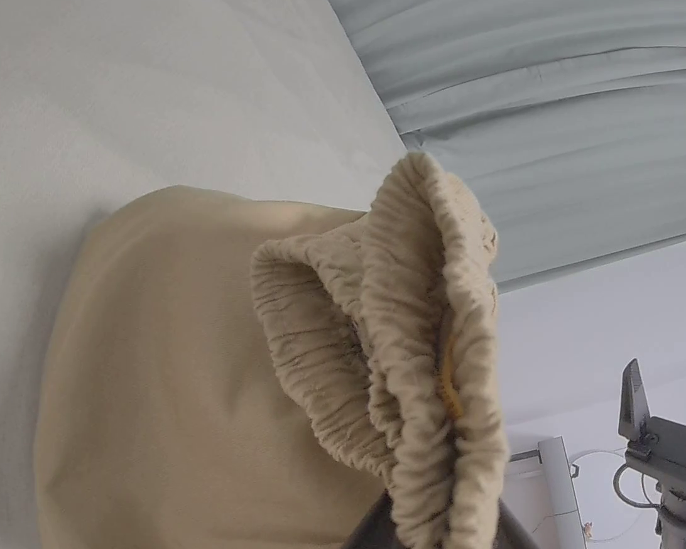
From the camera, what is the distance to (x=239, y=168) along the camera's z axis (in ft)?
1.018

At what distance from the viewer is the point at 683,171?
3.425ft

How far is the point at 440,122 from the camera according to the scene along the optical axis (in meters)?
1.145

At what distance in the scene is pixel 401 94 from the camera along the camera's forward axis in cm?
111.4

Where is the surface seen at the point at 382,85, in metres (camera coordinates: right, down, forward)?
(0.112, -0.681, 1.100)

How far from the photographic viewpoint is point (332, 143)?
545mm

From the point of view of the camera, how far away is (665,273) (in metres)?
1.427

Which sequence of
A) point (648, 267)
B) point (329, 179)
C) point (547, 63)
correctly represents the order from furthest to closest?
point (648, 267) > point (547, 63) > point (329, 179)

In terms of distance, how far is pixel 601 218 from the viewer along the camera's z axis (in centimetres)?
139.6

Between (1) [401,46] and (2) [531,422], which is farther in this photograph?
(2) [531,422]

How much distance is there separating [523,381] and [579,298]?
2.146 feet

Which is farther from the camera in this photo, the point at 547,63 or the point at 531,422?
the point at 531,422

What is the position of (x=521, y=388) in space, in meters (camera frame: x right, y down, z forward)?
(1.097, 0.712, 1.753)

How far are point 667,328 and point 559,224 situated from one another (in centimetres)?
103.2

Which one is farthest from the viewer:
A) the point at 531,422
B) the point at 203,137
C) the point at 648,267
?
the point at 531,422

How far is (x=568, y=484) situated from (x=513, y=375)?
2.806 ft

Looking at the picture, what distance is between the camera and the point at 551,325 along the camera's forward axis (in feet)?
5.751

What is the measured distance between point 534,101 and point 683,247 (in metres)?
1.622

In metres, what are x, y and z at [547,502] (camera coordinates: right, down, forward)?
(1.374, 1.630, 1.664)

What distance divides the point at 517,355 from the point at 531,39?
1703 mm

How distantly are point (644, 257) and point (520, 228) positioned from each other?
1.004m

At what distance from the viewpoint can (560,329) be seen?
5.642ft

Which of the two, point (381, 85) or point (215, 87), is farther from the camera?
point (381, 85)
